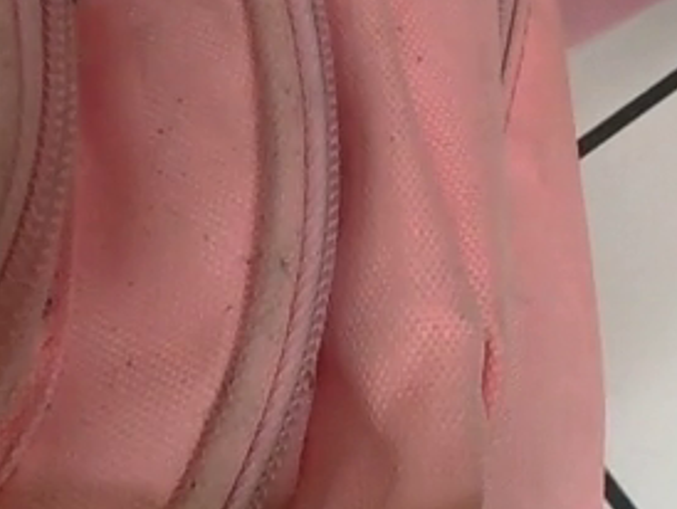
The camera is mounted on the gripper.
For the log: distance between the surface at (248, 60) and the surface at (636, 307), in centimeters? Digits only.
12.9
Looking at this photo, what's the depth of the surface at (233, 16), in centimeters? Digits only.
10.3
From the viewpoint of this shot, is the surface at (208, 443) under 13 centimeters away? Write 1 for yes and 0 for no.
1
